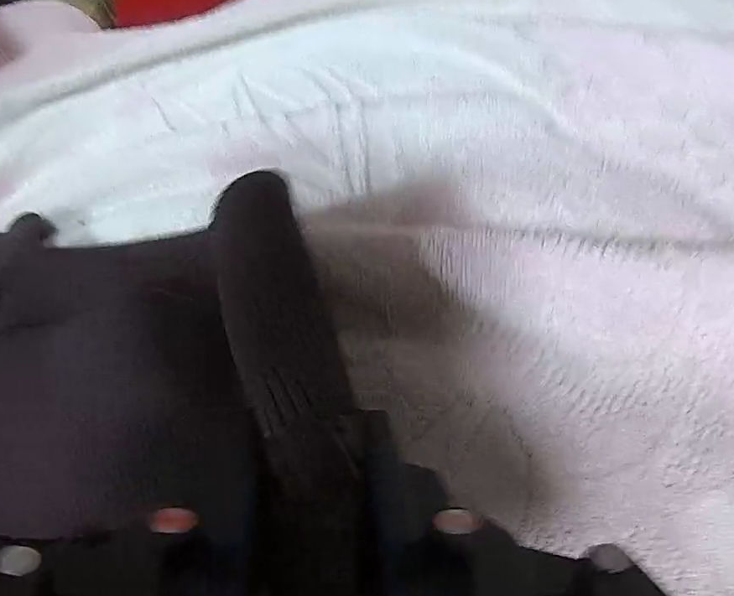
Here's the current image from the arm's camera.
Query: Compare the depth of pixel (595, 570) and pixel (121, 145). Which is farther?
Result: Pixel (121, 145).
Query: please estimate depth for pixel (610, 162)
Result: Approximately 17.5 centimeters.
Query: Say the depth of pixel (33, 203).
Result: Approximately 23.5 centimeters.
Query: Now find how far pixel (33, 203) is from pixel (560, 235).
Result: Approximately 25.9 centimeters.
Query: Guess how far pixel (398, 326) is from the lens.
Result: Approximately 16.0 centimeters.
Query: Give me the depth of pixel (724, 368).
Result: Approximately 12.9 centimeters.
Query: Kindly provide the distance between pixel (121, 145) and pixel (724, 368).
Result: Approximately 27.8 centimeters.
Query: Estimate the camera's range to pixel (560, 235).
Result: Approximately 16.4 centimeters.
